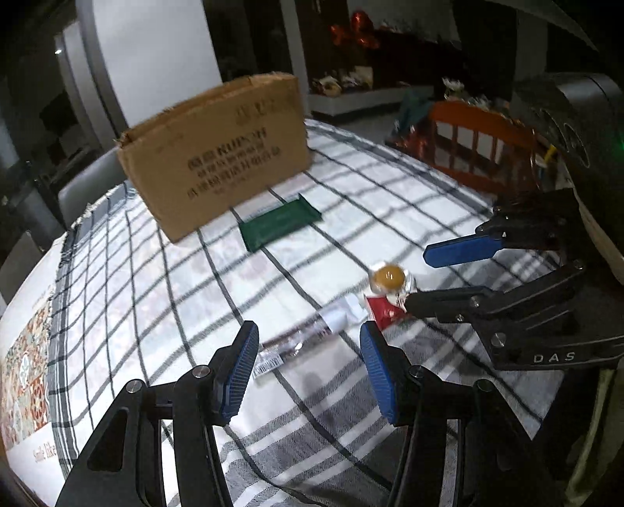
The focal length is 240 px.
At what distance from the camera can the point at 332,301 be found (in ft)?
0.69

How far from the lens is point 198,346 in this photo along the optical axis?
0.644ft

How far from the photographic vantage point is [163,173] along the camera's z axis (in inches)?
8.57

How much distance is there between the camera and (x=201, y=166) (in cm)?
24.3

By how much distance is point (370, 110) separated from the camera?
89.57 inches

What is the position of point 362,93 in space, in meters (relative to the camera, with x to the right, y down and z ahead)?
(0.542, -1.760, 1.952)

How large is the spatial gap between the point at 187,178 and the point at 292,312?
0.636ft

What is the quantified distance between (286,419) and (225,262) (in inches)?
6.85

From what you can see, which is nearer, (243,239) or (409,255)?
(409,255)

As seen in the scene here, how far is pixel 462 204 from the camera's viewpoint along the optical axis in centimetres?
26.5

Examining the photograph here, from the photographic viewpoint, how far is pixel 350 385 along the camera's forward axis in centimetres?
16.3

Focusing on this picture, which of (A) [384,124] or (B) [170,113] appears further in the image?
(A) [384,124]

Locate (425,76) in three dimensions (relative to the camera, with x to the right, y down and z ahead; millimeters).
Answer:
(1614, -2629, 2257)

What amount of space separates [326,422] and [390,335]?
0.279 feet

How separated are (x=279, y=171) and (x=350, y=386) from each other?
281mm

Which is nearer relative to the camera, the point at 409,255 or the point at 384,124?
the point at 409,255

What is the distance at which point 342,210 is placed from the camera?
28.1cm
